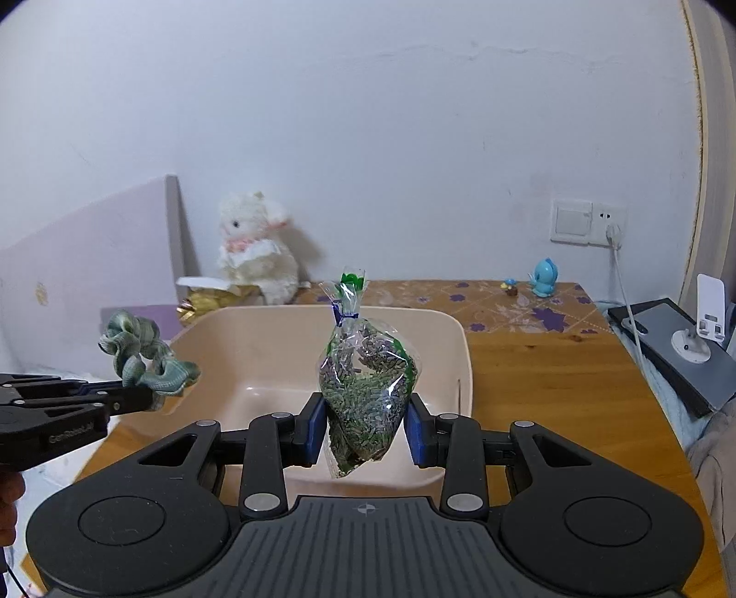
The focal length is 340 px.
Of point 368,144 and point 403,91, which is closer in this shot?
point 403,91

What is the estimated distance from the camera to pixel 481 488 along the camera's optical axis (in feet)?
0.202

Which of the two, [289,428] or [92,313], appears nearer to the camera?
[289,428]

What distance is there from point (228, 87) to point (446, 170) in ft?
1.542

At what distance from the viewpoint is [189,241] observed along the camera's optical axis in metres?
0.724

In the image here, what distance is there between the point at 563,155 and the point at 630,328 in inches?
13.73

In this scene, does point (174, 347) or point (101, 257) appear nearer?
point (174, 347)

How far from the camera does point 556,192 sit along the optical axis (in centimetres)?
54.6

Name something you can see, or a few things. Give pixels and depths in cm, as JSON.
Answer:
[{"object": "wooden bench", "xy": [552, 382], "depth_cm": 39.0}]

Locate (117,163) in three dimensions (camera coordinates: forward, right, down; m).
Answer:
(0.633, -0.642, -0.410)

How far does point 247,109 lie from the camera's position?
0.552 metres

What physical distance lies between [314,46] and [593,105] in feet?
1.738

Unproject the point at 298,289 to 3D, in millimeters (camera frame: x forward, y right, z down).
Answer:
(697, -144, -71)

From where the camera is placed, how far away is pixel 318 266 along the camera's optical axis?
0.710m

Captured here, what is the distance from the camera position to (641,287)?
1.954 ft

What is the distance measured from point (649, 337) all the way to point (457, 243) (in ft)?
1.406

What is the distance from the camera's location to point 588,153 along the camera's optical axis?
1.610ft

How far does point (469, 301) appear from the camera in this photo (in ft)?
1.941
